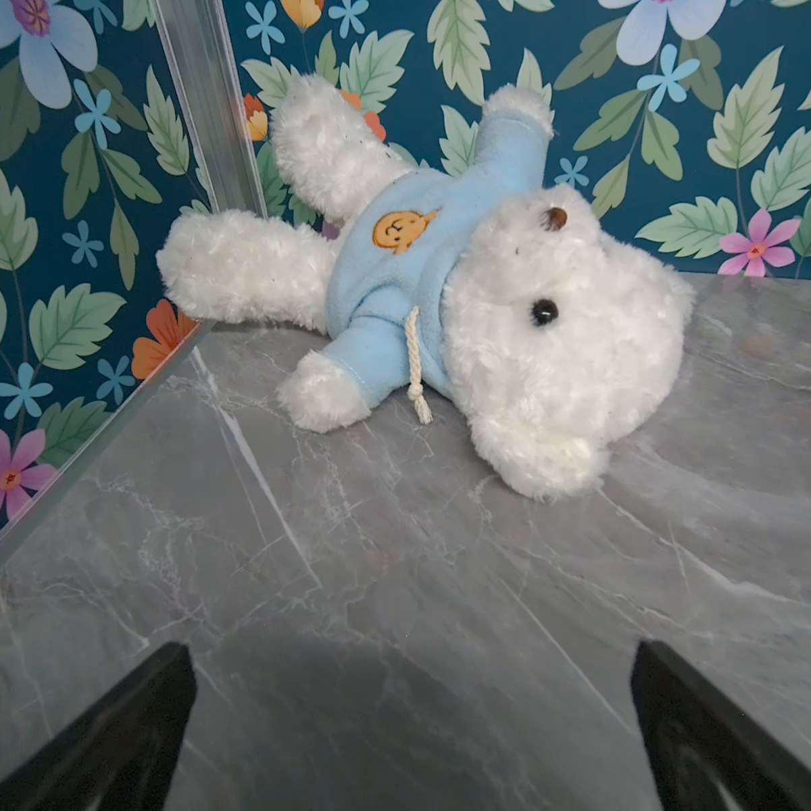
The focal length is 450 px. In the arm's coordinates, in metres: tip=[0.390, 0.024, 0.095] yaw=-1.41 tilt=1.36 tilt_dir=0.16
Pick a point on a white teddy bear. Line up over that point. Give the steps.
White teddy bear: at (472, 288)
Spot straight below the gripper: (426, 785)
Gap right in the image ~ 0.024 m
Gap up in the image ~ 0.153 m
Image right, in the arm's axes = (cos(yaw), sin(yaw)) = (cos(-1.41), sin(-1.41)) = (0.160, -0.987)
Image up, in the arm's axes = (-sin(yaw), cos(yaw)) = (0.987, 0.160)
Move = gap right * image right + gap up * image up = 0.024 * (0.160, -0.987) + 0.153 * (0.987, 0.160) = (0.155, 0.001) m
Target = tip + move = (0.390, 0.024) + (0.155, 0.001) = (0.545, 0.025) m
Length of the move = sqrt(0.155**2 + 0.001**2) = 0.155 m
Lined up before the move (within 0.02 m)? 0.155 >= 0.02, so no
